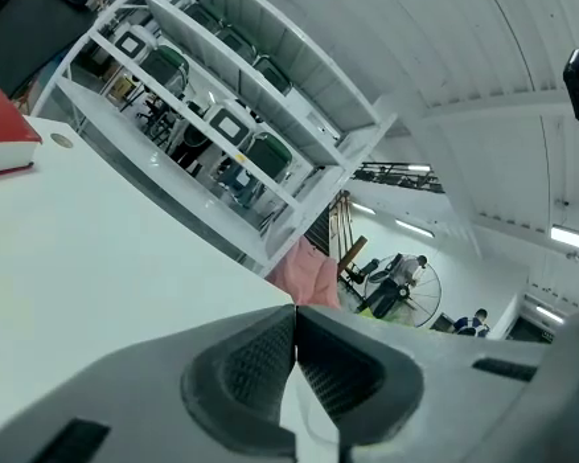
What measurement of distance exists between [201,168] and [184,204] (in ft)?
6.83

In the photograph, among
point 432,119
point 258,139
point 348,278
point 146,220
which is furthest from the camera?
point 348,278

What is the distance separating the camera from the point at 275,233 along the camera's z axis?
169.1cm

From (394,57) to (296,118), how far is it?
1556 mm

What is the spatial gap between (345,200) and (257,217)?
2.48 metres

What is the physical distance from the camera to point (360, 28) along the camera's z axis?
4.227ft

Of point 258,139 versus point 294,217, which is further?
point 294,217

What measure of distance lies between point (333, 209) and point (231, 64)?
4.75 metres

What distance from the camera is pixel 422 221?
413.8 centimetres

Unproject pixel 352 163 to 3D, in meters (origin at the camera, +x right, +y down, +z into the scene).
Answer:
(0.417, -0.445, 1.229)

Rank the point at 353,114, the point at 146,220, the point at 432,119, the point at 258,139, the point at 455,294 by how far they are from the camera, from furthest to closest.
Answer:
the point at 455,294
the point at 432,119
the point at 353,114
the point at 258,139
the point at 146,220

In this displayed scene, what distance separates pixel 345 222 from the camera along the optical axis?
17.231 ft

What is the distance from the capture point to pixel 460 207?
2364 mm

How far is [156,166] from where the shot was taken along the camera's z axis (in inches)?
43.05

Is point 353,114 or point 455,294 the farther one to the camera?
point 455,294

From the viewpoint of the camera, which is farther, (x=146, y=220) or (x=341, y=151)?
(x=341, y=151)

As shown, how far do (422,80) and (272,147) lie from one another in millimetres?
1790

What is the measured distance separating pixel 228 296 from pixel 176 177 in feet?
3.86

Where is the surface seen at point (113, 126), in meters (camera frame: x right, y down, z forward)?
(-1.136, -0.636, 0.916)

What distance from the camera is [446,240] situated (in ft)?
11.97

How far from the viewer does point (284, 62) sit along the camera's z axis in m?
1.25

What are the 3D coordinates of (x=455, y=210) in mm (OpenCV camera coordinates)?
(2511, -250, 2491)

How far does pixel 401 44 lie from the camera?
1.25 meters
